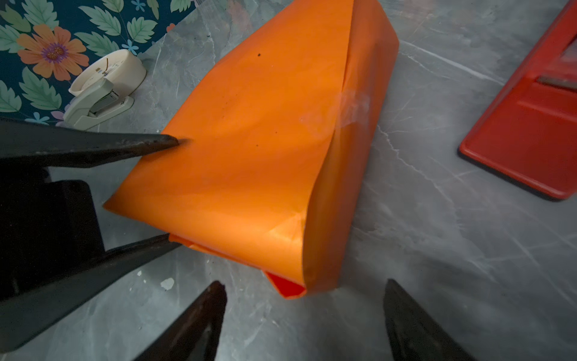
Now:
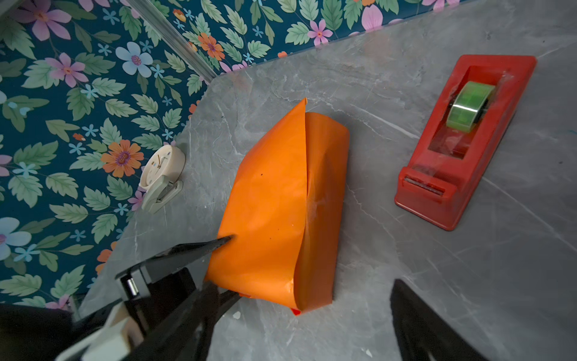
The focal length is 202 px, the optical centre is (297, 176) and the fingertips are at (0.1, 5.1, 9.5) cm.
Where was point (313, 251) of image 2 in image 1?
[339, 180]
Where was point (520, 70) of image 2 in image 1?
out of view
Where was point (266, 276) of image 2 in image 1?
[241, 203]
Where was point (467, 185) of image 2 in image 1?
out of view
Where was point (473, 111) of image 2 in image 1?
out of view
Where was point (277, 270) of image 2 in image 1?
[267, 195]
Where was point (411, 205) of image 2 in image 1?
[495, 153]
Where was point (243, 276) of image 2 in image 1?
[190, 200]
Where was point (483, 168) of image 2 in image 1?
out of view
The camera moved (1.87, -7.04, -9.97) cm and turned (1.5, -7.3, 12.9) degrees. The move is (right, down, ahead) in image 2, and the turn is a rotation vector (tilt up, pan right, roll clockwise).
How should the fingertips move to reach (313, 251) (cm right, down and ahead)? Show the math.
Match in image 1: (339, 180)
Lens distortion: small
Corrected for the turn = (339, 180) rotated by (-1.5, 7.3, -12.9) degrees = (367, 173)
Parallax in y = 173 - 251 = -78 px
Pixels from centre = 173 - 176 = -3 px
Depth = (focal length * move down - pixels from centre * move ahead) / parallax = (202 * (-7.04) - (-3) * (-9.97)) / (-78) = (-1422.08 - 29.91) / (-78) = -1451.99 / (-78) = 18.6 cm
Right of the camera ≈ 1.4 cm
Down from the camera ≈ 6.5 cm
Offset = (right, down, depth) - fingertips = (1.4, 6.5, 18.6) - (0.1, 5.1, 9.5) = (1.3, 1.4, 9.1) cm
Between the fingers? no
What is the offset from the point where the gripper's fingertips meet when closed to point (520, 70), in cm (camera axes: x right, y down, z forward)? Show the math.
Match in image 1: out of view, so can't triangulate
Depth ≈ 17.4 cm
Right of the camera ≈ 19.2 cm
Down from the camera ≈ -8.5 cm
Offset = (right, down, depth) - fingertips = (19.2, -8.5, 17.4) - (0.1, 5.1, 9.5) = (19.1, -13.6, 7.9) cm
Between the fingers? no
